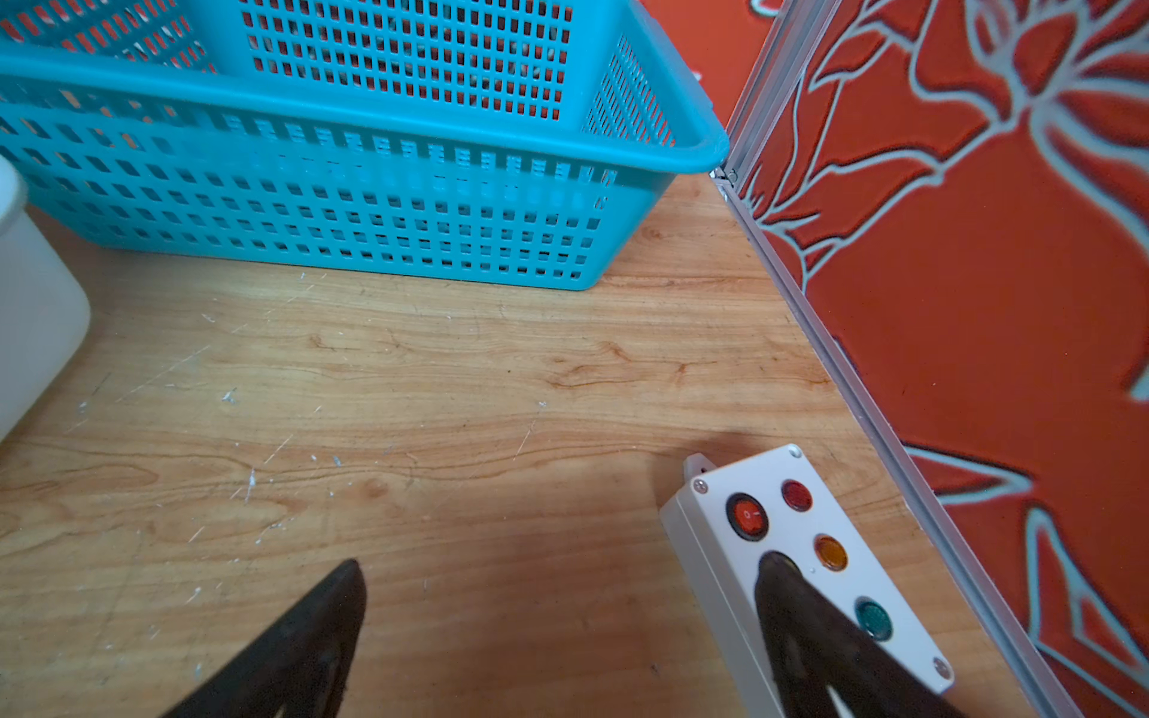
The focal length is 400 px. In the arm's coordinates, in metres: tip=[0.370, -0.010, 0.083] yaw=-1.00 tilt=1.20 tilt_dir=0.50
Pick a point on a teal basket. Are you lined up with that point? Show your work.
Teal basket: at (461, 138)
Where the gripper would land if lowered straight down: (529, 633)
Error right in the picture ≈ -0.047 m
Error up in the picture ≈ 0.132 m
Picture right, in the arm's axes = (cos(yaw), sin(yaw)) = (cos(-1.00), sin(-1.00)) = (0.540, -0.841)
Picture up, in the arm's axes = (-sin(yaw), cos(yaw)) = (0.841, 0.540)
Move = error right * picture right + error up * picture up = -0.047 * (0.540, -0.841) + 0.132 * (0.841, 0.540) = (0.086, 0.111) m
New position = tip + move = (0.370, -0.010) + (0.086, 0.111) = (0.456, 0.101) m
Length of the move = sqrt(0.086^2 + 0.111^2) = 0.140 m
Lined up (within 0.02 m)? 0.140 >= 0.02, so no
